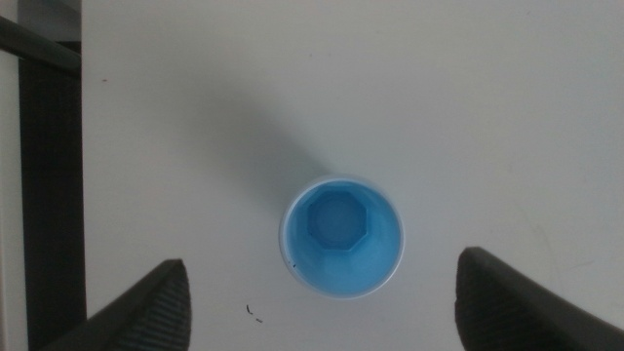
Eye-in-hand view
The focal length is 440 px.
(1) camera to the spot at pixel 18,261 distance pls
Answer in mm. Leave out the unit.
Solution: 332
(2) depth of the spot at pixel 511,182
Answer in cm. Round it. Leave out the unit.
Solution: 32
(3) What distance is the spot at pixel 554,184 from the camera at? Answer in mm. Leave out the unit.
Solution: 323
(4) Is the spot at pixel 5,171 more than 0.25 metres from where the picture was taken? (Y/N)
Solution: Y
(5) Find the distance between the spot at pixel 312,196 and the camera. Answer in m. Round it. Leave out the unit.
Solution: 0.32
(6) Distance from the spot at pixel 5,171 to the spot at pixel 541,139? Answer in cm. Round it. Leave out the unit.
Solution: 40
